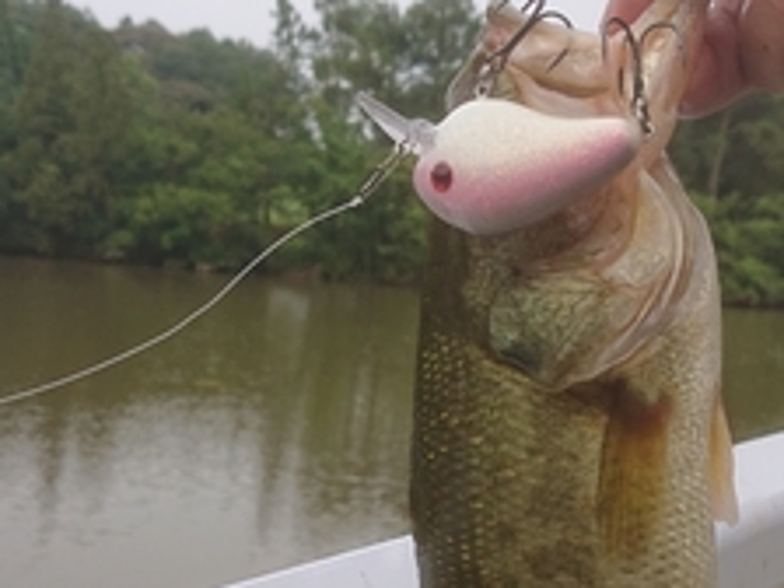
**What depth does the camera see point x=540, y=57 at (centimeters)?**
62.3 centimeters from the camera.

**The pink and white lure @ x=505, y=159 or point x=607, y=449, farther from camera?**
Point x=607, y=449.

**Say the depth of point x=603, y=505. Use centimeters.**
It's about 59.1 centimeters away.

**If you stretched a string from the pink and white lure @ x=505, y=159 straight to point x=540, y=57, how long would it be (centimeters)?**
About 12.4 centimeters.

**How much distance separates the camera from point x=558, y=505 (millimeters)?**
589 millimeters or so.

